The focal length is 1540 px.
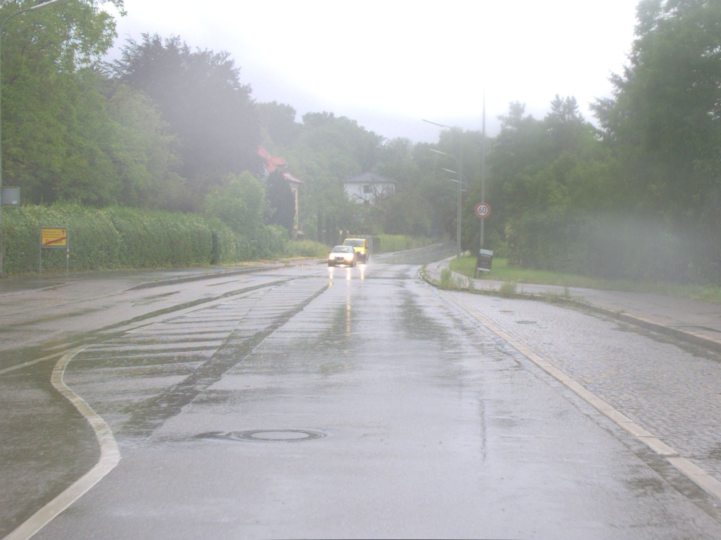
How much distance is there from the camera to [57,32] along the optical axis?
64185 mm

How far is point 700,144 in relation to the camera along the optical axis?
43633mm

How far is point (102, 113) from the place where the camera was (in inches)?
2732

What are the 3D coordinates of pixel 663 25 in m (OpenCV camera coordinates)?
(9.33, -7.50, 47.41)

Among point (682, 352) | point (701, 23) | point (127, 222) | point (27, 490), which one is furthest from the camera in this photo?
point (127, 222)

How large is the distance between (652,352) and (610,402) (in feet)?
26.1

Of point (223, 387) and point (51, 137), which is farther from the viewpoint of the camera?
point (51, 137)

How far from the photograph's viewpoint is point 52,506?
349 inches

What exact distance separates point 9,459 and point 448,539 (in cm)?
393

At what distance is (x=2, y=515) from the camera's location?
860 centimetres

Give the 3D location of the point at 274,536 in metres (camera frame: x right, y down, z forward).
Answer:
(-0.45, 1.38, 8.07)

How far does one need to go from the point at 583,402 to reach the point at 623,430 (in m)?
2.15

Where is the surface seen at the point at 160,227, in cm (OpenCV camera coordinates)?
(-879, -185, 6809)

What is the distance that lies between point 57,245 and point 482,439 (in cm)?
1932

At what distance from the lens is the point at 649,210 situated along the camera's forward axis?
190ft

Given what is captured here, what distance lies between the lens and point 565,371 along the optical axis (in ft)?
61.1

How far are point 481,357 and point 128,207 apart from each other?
16.2m

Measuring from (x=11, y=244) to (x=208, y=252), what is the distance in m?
26.8

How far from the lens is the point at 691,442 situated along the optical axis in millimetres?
12355

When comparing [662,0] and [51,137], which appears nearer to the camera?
[662,0]

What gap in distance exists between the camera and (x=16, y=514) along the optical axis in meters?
8.62

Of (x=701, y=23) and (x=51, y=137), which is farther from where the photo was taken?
(x=51, y=137)

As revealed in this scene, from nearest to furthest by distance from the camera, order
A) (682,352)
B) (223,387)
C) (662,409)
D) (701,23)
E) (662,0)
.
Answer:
(662,409), (223,387), (682,352), (701,23), (662,0)
